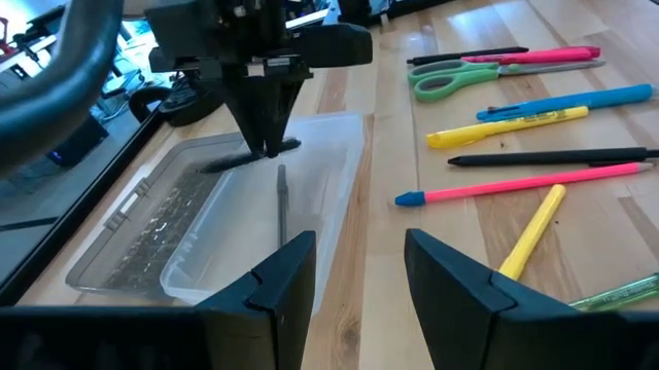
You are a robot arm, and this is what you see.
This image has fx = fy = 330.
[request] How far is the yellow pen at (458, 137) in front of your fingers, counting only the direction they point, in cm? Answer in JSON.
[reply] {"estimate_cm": 21.4}
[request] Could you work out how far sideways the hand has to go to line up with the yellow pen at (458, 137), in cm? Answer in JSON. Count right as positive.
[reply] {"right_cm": 10.8}
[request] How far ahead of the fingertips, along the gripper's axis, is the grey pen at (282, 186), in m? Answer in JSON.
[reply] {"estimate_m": 0.232}
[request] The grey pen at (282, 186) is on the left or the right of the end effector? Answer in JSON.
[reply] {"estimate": "left"}
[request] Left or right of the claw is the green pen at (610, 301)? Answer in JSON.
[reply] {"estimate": "right"}
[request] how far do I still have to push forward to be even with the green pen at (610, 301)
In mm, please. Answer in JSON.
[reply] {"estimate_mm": 56}
